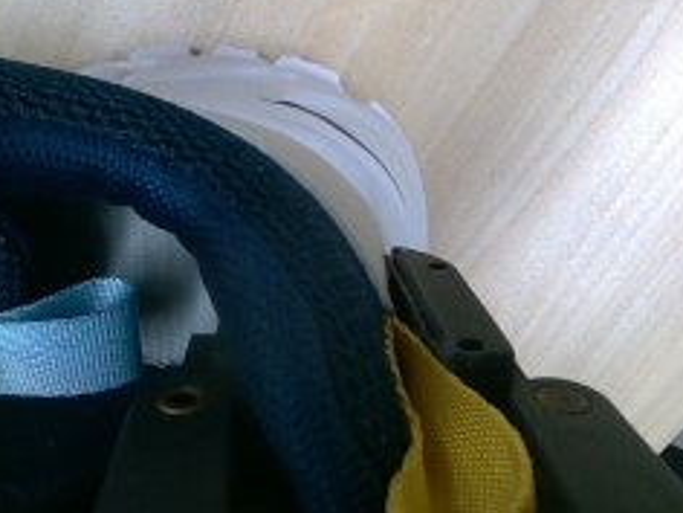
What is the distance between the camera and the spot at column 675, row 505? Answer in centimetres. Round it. 6 centimetres
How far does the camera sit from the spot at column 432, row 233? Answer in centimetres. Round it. 16 centimetres
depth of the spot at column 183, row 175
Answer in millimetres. 72 millimetres
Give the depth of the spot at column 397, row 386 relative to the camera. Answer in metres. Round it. 0.08 metres
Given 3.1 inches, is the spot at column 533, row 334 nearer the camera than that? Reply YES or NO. NO
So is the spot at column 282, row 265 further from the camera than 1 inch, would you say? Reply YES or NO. YES
